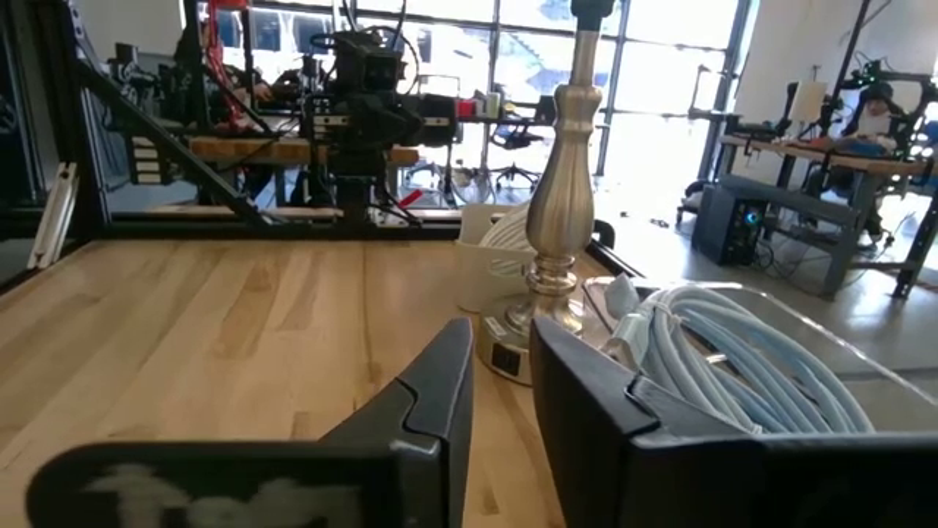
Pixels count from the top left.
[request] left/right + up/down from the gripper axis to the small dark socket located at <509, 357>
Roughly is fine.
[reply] The gripper should go 3 centimetres to the right and 17 centimetres down.
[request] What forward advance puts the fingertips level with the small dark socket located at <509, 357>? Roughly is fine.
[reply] About 27 centimetres, forward only.
